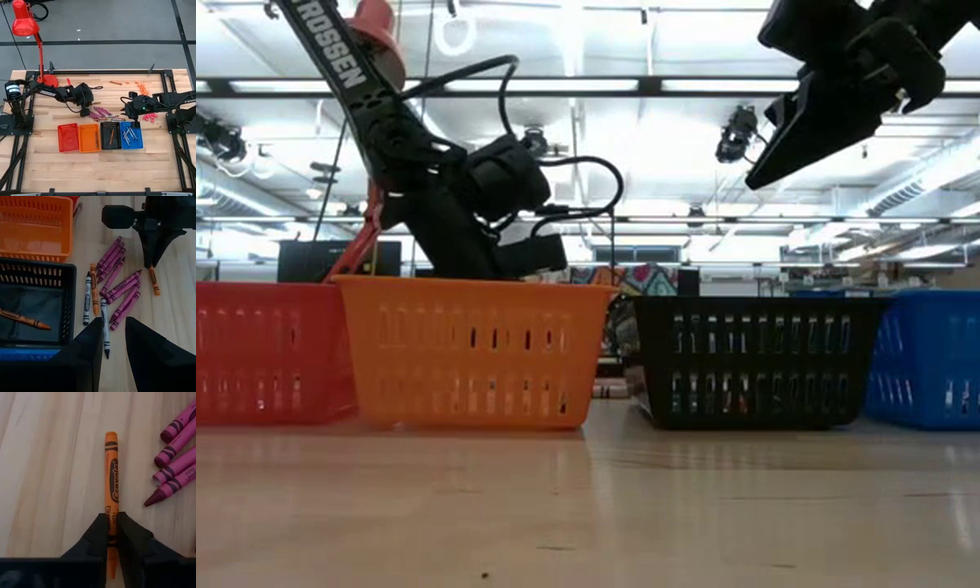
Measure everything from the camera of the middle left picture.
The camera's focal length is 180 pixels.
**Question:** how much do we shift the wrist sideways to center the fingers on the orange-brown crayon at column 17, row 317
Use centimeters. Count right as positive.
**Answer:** -12.0

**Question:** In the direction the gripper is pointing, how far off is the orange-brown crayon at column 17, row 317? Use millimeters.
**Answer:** 119

